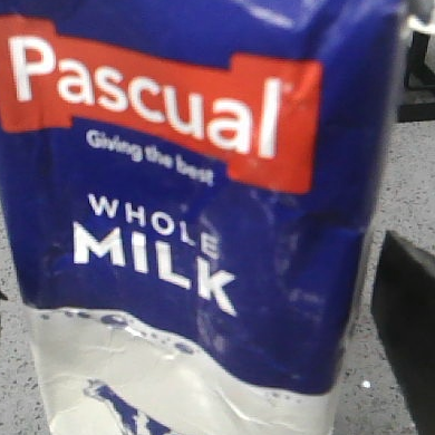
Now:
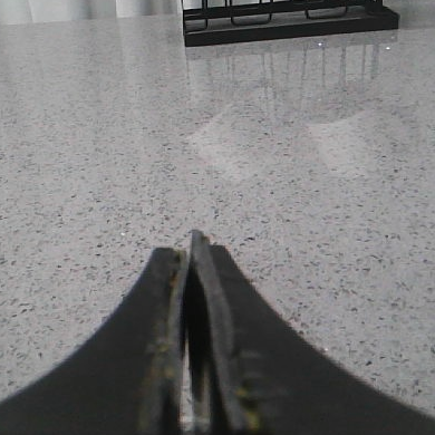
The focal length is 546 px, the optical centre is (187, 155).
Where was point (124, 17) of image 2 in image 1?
hidden
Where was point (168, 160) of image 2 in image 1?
out of view
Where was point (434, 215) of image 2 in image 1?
out of view
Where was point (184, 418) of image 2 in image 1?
out of view
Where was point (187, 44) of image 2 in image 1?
hidden
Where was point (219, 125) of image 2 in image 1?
out of view
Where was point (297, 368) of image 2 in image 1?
on the gripper
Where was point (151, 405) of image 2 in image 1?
on the gripper
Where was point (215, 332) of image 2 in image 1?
on the gripper
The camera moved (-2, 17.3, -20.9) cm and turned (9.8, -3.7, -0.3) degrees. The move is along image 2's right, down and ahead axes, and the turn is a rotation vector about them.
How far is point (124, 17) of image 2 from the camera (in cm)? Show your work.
Match in image 1: hidden, so can't triangulate
Estimated depth ≈ 76.0 cm
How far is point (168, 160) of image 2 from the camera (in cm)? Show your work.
Match in image 1: out of view, so can't triangulate
Estimated depth ≈ 34.2 cm
